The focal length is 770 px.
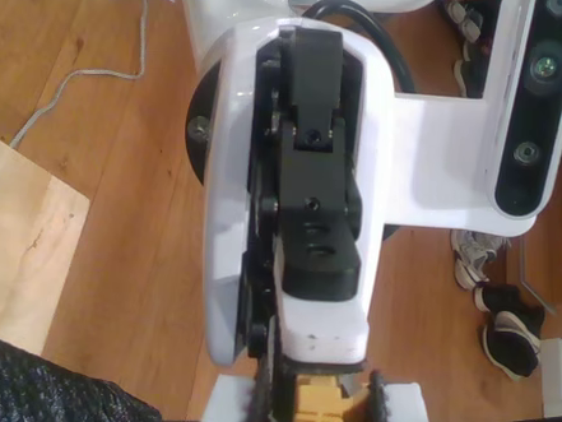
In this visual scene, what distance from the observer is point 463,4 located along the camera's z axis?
3.50 metres

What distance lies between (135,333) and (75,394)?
1193 millimetres

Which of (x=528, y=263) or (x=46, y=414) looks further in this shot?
(x=528, y=263)

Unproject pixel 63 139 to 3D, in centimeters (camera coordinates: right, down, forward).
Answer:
(-47.4, -15.5, 173.3)

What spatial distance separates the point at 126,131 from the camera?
1881 millimetres

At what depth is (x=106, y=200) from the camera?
1.77 m

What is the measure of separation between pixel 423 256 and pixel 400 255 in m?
0.16

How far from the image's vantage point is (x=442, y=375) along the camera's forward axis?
2626 mm

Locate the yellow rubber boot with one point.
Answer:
[319,417]

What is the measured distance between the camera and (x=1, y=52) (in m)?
1.68

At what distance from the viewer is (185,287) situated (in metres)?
1.88

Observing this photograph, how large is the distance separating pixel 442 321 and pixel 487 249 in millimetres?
395

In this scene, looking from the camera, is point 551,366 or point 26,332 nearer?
point 26,332

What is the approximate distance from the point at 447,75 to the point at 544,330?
1150 mm

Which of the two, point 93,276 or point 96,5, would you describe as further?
point 96,5

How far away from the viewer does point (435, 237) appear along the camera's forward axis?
2834mm

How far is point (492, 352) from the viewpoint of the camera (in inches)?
113.43

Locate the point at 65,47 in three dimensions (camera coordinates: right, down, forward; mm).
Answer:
(-489, -371, 1817)
